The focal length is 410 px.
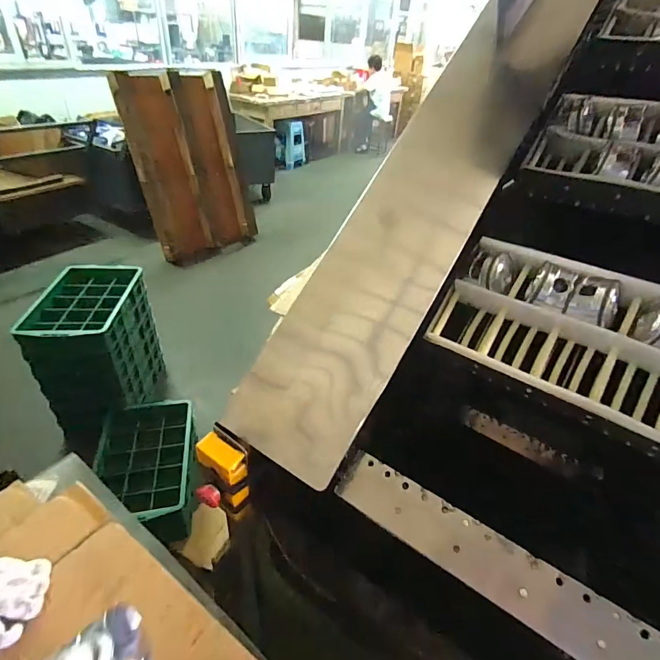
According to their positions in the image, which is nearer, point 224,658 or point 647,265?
point 224,658

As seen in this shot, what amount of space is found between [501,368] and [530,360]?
7.3 cm

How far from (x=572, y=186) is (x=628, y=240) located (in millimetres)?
145

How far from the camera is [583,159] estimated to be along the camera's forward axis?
0.779m

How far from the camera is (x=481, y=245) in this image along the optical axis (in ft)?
2.329

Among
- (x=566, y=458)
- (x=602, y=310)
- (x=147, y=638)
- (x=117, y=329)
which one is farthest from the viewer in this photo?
(x=117, y=329)

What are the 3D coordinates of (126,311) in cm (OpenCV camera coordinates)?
(-83.5, -7.6, 167.3)

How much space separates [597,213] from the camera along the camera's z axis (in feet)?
2.498

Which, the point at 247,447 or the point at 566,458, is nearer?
the point at 247,447

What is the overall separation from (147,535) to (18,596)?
0.157 m

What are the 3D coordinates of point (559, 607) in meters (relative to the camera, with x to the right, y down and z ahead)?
(0.259, 0.314, 0.460)

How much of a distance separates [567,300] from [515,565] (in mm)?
375

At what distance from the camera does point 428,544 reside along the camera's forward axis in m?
0.517

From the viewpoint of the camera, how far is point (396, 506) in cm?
54.6

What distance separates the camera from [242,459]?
0.592m

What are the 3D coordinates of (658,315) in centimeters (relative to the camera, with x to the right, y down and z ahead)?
(46.4, -2.0, 57.6)

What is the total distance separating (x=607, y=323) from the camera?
0.604 meters

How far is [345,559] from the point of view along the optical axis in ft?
2.388

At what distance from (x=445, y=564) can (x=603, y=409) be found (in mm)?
295

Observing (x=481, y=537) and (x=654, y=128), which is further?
(x=654, y=128)

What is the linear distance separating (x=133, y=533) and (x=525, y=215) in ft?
2.931

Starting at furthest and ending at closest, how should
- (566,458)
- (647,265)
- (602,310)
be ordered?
(647,265) > (566,458) > (602,310)

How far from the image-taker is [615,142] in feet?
2.355
